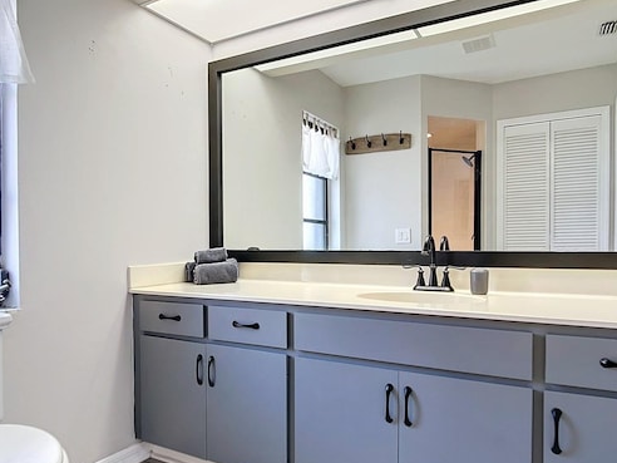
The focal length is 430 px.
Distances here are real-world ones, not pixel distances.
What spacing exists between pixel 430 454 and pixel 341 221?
1207 millimetres

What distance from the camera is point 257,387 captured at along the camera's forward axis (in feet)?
5.76

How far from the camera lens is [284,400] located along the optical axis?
1.69 m

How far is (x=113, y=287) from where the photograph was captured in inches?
79.3

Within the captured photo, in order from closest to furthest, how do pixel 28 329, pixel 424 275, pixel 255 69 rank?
pixel 28 329, pixel 424 275, pixel 255 69

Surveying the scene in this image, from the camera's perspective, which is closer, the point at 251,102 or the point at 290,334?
the point at 290,334

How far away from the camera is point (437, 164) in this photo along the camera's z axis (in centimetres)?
203

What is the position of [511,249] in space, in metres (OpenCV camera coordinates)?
(0.89, 0.08, 1.84)

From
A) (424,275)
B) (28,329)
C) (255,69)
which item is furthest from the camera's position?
(255,69)

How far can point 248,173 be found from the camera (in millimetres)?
2585

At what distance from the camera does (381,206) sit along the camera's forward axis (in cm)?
218

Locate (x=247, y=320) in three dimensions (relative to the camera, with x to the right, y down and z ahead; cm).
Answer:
(-25, 37, 178)

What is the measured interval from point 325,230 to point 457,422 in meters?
1.21

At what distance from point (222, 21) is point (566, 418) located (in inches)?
94.2

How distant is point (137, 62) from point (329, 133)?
103cm

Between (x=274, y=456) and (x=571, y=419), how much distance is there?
1.09m

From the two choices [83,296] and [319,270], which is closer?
[83,296]

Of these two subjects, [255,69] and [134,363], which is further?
[255,69]

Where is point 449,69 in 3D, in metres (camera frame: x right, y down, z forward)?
(0.68, -0.78, 2.02)

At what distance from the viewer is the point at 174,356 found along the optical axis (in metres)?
1.98

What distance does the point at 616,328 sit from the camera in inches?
45.4

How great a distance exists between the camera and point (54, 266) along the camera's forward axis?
1.77 metres

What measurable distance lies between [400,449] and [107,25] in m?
2.18
